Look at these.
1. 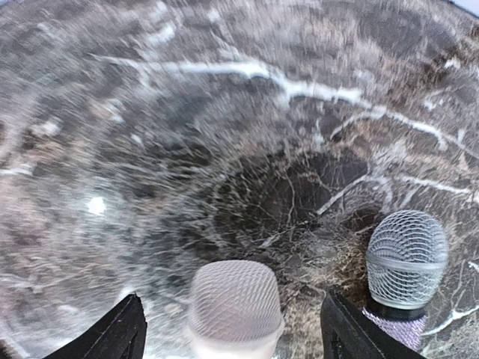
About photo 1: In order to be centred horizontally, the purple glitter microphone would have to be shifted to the left.
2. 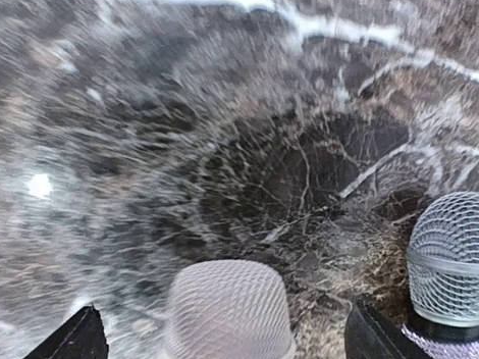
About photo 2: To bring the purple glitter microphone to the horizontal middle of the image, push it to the left.
